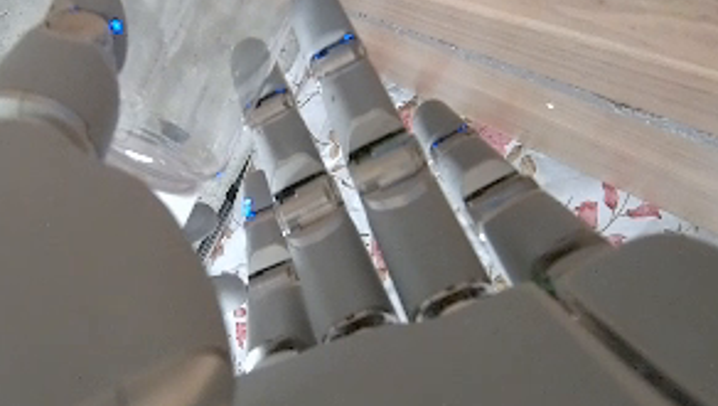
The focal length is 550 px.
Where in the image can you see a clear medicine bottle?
[180, 15]

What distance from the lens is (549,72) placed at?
30.6cm

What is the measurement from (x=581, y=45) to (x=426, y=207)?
0.523 ft

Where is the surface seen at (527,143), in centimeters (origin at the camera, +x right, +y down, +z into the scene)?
(16.1, -5.5, 59.4)

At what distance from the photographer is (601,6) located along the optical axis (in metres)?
0.197

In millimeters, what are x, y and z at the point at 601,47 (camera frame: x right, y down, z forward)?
(90, -55, 235)

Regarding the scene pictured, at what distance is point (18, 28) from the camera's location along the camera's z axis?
25.12 inches

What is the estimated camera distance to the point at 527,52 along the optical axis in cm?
29.3

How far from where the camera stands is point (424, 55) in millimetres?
432

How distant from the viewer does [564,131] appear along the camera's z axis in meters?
0.428

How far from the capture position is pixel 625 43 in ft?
0.716

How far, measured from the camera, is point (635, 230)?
0.544 meters
